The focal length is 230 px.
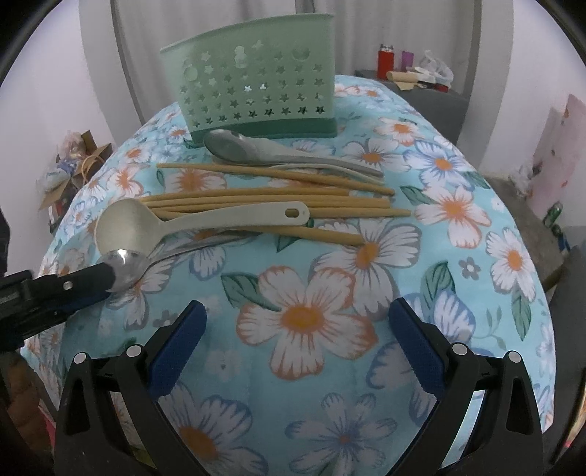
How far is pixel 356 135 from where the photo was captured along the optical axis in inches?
8.07

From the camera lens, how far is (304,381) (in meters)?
0.092

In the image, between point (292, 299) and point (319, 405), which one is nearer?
point (319, 405)

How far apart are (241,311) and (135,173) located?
0.208 m

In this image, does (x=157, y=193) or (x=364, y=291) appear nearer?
(x=364, y=291)

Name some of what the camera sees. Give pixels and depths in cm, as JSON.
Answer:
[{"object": "flowered cloth", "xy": [329, 289], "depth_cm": 12.2}, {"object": "steel spoon", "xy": [126, 265], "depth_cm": 13.0}, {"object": "cream spoon", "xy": [204, 220], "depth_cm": 14.4}, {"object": "green holder", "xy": [256, 95], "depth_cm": 19.2}]

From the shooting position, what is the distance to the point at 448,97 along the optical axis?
0.734 meters

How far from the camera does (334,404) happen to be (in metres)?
0.083

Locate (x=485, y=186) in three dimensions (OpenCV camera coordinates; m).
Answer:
(0.179, -0.052, 0.156)

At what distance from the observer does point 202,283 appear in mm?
129

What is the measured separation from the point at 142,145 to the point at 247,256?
0.251 meters

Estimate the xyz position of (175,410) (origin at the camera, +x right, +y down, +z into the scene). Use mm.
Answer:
(-63, 88, 79)

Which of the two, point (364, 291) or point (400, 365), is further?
point (364, 291)

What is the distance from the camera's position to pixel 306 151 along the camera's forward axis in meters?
0.202

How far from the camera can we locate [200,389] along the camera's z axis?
88mm

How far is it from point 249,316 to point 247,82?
0.688 ft

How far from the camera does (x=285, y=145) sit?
21.4cm
